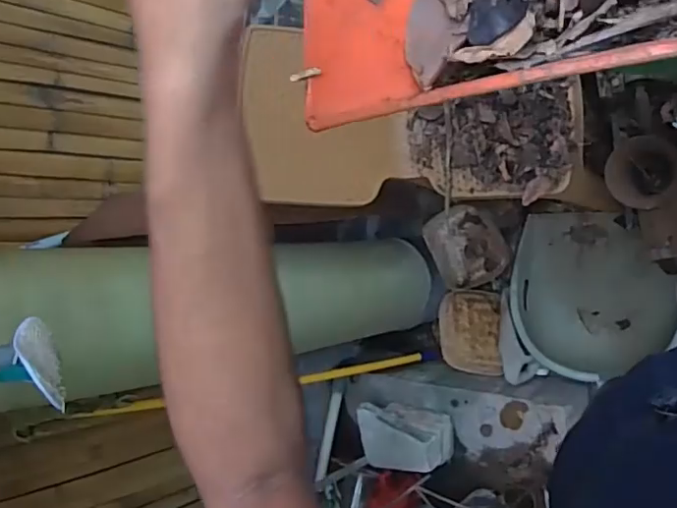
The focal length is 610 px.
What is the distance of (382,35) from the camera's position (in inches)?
17.57

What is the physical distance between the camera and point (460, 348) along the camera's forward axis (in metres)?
1.712

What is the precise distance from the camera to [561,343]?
146.0cm

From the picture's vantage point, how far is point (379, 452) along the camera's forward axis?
1518 millimetres

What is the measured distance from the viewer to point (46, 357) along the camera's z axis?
0.661m

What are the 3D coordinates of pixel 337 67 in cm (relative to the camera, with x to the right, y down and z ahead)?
(-0.5, -13.6, 43.4)

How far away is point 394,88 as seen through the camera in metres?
0.449

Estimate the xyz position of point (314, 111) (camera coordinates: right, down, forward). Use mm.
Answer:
(-20, -101, 431)

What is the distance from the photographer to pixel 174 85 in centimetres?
23.4

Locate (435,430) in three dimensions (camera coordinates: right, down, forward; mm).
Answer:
(230, 457, 1512)

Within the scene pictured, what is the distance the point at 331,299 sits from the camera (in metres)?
1.271

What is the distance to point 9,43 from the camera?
0.983 m
